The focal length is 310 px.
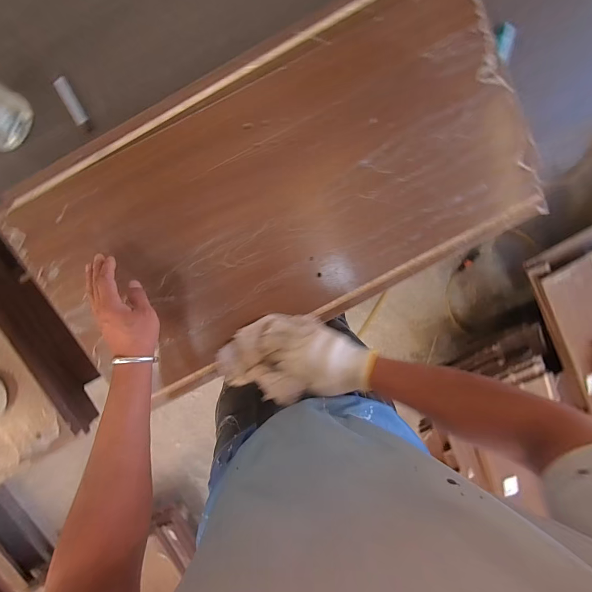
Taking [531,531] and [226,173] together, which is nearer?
[531,531]

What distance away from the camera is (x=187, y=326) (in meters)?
0.521

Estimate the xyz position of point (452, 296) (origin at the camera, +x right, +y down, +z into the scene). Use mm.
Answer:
(655, -3, 1377)

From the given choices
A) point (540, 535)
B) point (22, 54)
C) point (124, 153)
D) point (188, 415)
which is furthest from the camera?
point (188, 415)

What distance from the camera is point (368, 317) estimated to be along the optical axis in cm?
134.1

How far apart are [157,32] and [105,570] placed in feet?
2.600

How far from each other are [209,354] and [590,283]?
3.747 feet

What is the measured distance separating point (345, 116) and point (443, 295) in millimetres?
1071

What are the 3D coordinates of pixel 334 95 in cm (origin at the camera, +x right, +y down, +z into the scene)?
(5.9, -31.9, 48.5)

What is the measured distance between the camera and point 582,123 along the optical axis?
1262 millimetres

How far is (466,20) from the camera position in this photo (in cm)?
48.5

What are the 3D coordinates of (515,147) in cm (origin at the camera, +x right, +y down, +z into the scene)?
(36.2, -24.9, 53.5)

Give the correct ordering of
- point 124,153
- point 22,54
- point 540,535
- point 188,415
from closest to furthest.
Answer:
point 540,535 → point 124,153 → point 22,54 → point 188,415

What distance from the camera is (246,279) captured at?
52.2 cm

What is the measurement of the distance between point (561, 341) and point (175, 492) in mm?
1539

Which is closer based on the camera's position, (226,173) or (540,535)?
(540,535)

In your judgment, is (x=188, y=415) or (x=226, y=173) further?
(x=188, y=415)

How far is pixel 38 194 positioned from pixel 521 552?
2.208 ft

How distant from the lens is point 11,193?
451 millimetres

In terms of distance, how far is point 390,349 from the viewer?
1386 millimetres

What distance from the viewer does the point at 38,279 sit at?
475 mm

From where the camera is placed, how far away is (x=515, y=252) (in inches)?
51.98

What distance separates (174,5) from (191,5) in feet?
0.099
